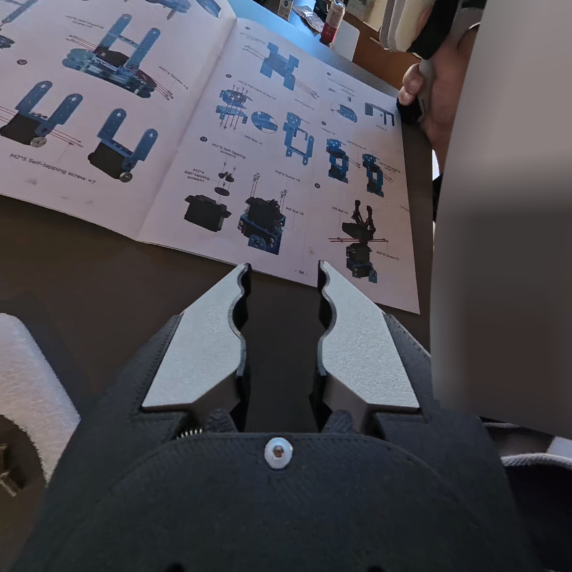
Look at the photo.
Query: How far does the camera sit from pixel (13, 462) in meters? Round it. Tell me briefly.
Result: Somewhere near 0.10 m.
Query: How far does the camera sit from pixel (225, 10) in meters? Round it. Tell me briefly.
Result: Somewhere near 0.24 m.
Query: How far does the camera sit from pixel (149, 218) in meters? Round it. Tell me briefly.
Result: Somewhere near 0.15 m.
